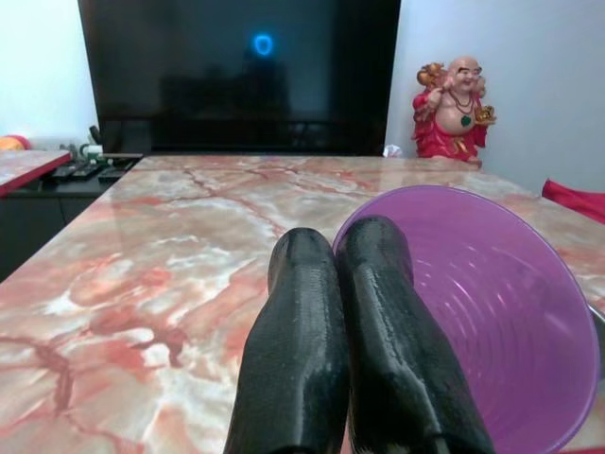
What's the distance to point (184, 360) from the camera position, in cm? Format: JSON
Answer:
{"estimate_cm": 31.8}
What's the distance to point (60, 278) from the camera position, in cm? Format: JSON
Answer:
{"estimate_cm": 42.8}
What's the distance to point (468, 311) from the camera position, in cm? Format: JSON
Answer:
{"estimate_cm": 13.9}
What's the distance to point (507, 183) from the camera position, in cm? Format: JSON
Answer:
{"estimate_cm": 88.2}
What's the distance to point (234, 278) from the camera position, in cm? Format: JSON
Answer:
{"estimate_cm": 44.1}
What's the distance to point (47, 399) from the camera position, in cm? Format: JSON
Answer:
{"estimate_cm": 27.8}
